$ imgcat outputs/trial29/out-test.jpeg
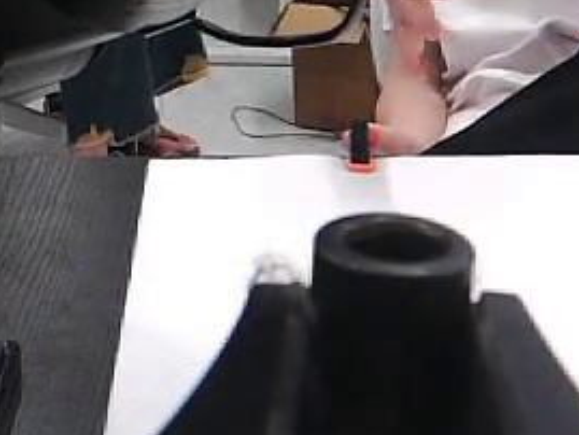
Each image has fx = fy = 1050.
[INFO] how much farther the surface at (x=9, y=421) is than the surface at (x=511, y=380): 0.344 m
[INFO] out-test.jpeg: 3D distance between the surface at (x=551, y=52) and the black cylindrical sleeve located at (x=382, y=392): 0.995 m
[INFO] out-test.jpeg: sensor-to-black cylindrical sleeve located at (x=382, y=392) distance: 0.106 m
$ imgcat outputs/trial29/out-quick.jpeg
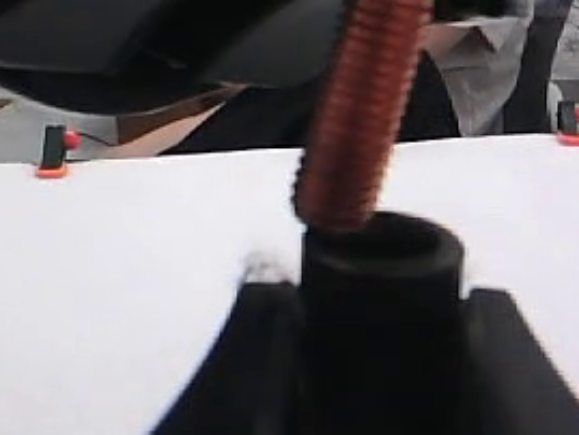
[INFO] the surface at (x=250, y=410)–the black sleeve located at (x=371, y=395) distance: 0.018 m
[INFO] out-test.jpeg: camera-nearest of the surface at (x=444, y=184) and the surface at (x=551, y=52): The surface at (x=444, y=184)
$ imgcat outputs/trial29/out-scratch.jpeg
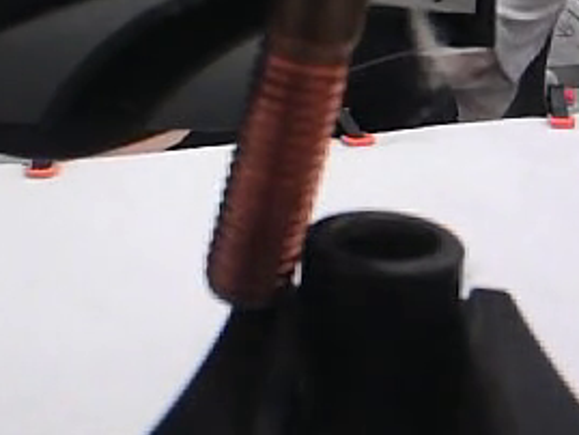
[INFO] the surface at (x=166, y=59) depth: 0.124 m
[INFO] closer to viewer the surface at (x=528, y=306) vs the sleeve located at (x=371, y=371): The sleeve located at (x=371, y=371)
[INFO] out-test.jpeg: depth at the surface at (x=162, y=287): 0.530 m
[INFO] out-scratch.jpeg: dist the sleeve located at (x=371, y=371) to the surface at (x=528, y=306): 0.405 m
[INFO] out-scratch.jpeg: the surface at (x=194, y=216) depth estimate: 0.589 m
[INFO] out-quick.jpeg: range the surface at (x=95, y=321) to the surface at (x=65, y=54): 0.383 m
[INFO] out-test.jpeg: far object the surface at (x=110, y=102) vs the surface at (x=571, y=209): The surface at (x=110, y=102)
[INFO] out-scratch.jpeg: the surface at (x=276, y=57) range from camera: 0.098 m
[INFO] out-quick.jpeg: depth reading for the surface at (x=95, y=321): 0.497 m
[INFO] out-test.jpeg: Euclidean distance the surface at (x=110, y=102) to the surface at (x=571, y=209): 1.497 m
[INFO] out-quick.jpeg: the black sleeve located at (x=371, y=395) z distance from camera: 0.105 m
